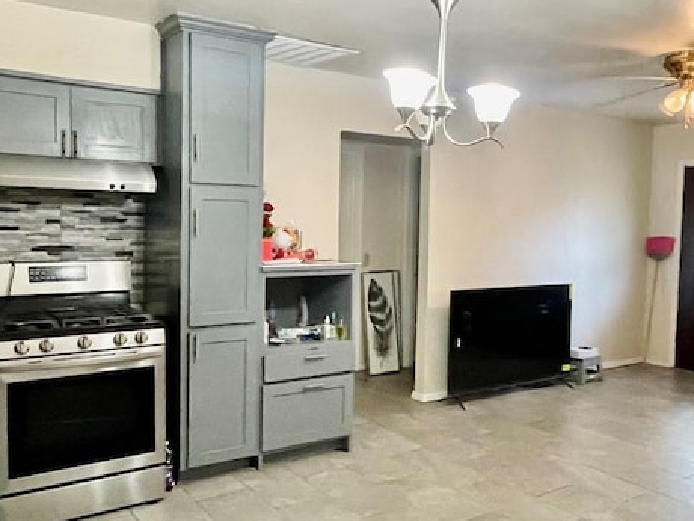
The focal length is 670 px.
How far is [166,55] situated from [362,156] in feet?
8.48

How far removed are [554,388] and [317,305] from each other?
247cm

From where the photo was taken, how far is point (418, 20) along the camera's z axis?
3371 millimetres

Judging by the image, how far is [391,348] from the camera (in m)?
6.10

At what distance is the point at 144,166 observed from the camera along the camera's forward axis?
3.59 metres

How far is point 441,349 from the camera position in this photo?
5.21 m

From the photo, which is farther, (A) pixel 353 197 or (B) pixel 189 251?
(A) pixel 353 197

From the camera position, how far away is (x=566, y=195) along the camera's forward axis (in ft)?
19.6

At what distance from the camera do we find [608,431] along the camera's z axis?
451 centimetres

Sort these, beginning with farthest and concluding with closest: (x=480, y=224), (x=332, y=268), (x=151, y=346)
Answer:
(x=480, y=224)
(x=332, y=268)
(x=151, y=346)

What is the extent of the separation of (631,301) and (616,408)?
6.17 ft

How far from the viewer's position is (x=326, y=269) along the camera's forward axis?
3.95m

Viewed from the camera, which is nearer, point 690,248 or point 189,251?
point 189,251

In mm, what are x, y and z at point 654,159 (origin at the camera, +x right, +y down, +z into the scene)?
(3134, -1032, 6678)

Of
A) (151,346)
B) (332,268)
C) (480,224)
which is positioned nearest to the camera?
(151,346)

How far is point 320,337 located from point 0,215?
72.6 inches

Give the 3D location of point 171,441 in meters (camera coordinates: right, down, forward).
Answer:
(-0.92, 0.95, 3.55)

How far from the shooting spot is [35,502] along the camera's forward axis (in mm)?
3061

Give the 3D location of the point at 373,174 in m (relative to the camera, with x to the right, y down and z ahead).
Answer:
(0.24, -0.78, 6.06)

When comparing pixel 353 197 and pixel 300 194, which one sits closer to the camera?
pixel 300 194

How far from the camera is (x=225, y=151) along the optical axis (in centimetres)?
358

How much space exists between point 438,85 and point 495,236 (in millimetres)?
3326

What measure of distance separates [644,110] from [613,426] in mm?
2865
